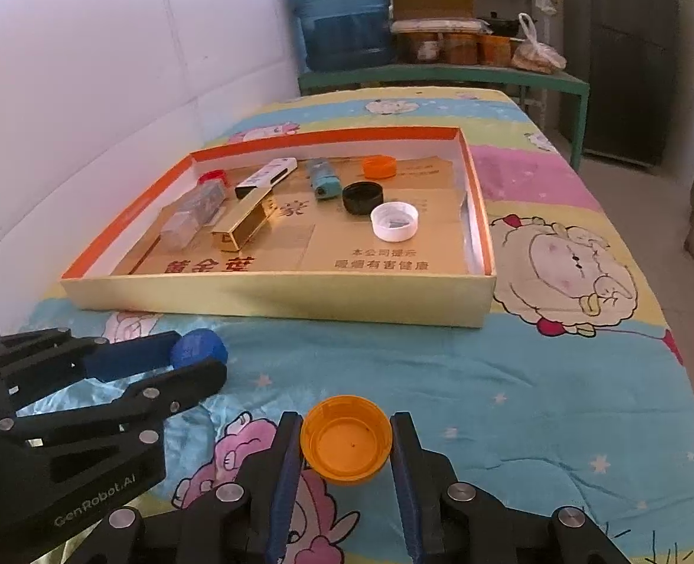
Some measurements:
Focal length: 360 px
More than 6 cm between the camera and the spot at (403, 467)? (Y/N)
Y
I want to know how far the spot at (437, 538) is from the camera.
roughly 5.9 cm
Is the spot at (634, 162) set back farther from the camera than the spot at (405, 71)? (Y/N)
Y
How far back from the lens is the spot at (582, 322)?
roughly 16.9 cm
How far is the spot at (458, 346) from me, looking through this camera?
roughly 16.9 cm
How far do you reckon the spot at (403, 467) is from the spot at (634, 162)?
roughly 229.1 cm
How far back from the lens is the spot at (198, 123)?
roughly 52.8 cm
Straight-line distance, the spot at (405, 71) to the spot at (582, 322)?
roughly 90.8 cm
